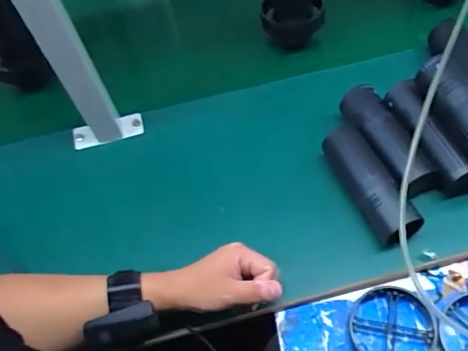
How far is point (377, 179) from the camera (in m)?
0.594
